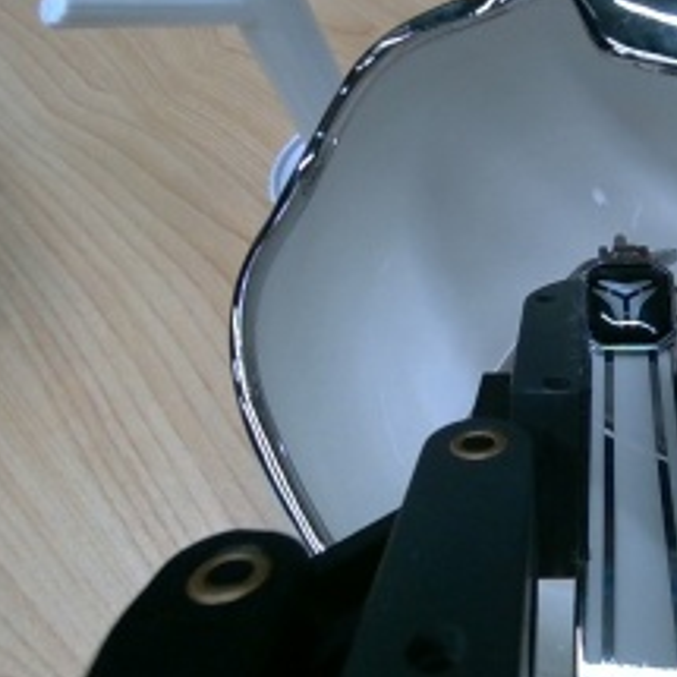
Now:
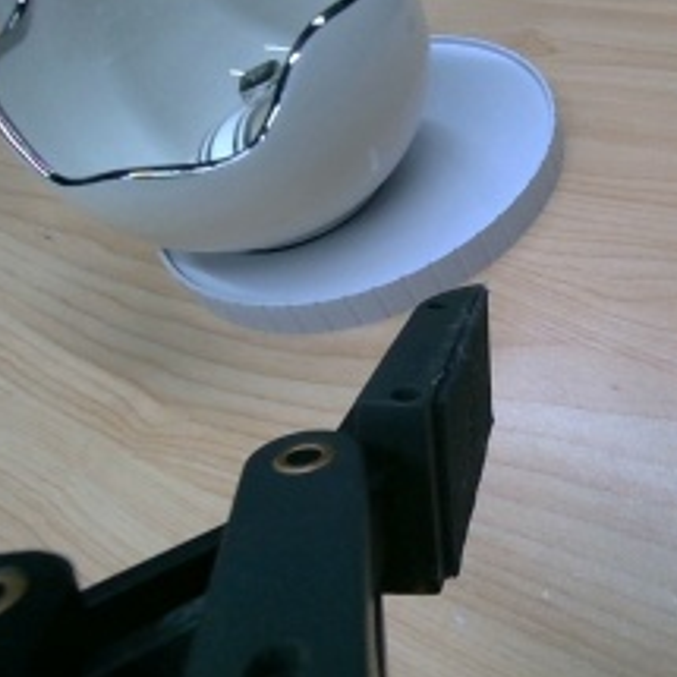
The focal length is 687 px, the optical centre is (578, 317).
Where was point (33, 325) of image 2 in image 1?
[226, 507]
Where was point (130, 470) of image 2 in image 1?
out of view
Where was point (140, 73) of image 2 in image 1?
[454, 233]
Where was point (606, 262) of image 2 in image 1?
out of view
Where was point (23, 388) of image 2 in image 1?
hidden
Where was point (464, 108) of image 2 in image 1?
out of view
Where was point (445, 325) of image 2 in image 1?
on the gripper
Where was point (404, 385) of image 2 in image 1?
on the gripper
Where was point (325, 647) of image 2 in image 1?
on the gripper
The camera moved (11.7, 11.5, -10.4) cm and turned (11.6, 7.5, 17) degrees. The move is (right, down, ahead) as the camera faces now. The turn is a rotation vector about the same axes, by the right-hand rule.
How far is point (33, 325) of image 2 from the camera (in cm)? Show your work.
In image 1: (226, 507)
Lens distortion: too large to triangulate
Depth by eye ≈ 26.5 cm
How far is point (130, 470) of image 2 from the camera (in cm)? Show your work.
In image 1: out of view, so can't triangulate
Depth by eye ≈ 21.6 cm
